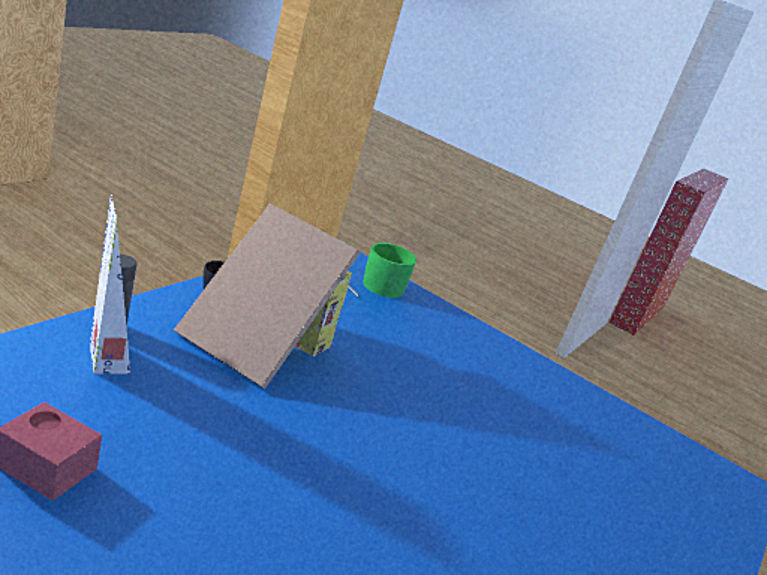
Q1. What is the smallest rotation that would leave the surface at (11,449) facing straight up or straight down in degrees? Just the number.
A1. 90

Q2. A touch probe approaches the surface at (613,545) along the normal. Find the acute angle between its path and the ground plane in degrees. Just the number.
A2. 90

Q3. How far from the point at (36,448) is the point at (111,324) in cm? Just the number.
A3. 17.5

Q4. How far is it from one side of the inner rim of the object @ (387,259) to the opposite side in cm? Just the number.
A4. 6.3

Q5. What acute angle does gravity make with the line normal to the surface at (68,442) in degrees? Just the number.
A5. 0

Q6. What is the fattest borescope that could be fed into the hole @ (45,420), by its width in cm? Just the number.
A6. 2.6

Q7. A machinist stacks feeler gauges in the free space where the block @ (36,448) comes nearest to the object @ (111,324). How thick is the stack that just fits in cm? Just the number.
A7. 11.0

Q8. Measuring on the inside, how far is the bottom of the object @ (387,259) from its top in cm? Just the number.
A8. 5.1

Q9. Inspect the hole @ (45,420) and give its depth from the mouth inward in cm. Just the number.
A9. 0.5

